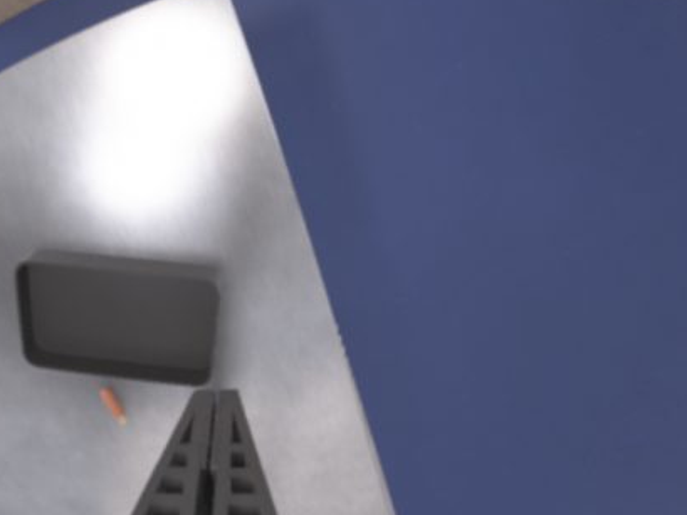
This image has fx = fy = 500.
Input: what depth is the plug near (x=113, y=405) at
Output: The depth is 44.6 cm.
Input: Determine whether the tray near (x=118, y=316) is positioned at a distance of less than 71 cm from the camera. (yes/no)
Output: yes
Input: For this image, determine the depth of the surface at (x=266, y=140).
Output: Roughly 39.4 cm.
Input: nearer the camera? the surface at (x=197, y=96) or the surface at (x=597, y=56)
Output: The surface at (x=197, y=96), it seems.
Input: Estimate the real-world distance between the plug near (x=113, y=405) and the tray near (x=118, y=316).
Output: It comes to 10.0 cm.
